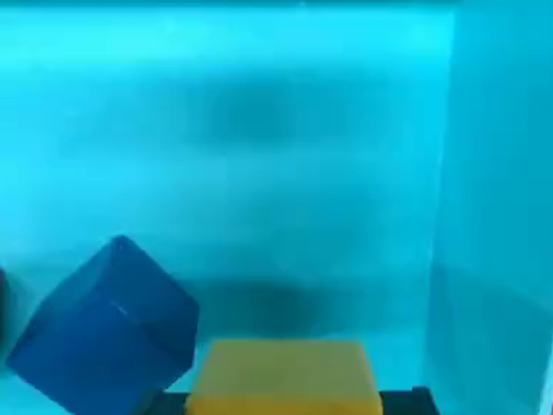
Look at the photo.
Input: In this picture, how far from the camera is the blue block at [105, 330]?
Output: Approximately 20.8 cm.
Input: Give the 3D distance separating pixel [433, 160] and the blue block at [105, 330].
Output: Looks like 15.1 cm.
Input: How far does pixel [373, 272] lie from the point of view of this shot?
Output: 26.2 cm, roughly.
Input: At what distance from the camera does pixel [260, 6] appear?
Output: Close to 21.8 cm.
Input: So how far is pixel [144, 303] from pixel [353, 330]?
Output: Close to 10.5 cm.
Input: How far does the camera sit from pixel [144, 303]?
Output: 22.1 cm, roughly.
